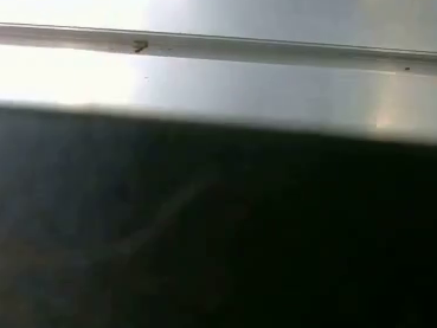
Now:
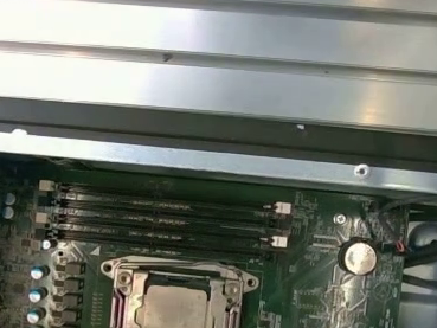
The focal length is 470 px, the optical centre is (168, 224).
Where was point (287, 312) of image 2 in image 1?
out of view
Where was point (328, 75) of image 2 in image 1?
[417, 72]
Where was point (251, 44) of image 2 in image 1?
[282, 20]
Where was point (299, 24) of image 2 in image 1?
out of view
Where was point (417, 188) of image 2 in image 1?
out of view
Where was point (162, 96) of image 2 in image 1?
[131, 108]
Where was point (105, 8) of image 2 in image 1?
out of view
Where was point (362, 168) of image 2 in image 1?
out of view
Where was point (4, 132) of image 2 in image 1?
out of view
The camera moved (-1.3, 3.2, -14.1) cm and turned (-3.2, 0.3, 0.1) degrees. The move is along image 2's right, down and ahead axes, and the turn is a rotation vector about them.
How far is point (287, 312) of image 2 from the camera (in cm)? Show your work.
In image 1: out of view, so can't triangulate
Depth by eye ~ 30.8 cm
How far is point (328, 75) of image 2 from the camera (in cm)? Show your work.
In image 1: (417, 72)
Lens distortion: small
Corrected for the turn = (417, 72) rotated by (3.2, -0.3, -0.1) degrees = (418, 42)
Disparity in x = 418 - 328 = 90 px
Pixels from centre = 418 - 168 = 250 px
Depth = (focal length * move right - pixels from centre * move ahead) / disparity = (470 * (-1.3) - 250 * (-14.1)) / 90 = (-611 - (-3525)) / 90 = 2914 / 90 = 32.4 cm
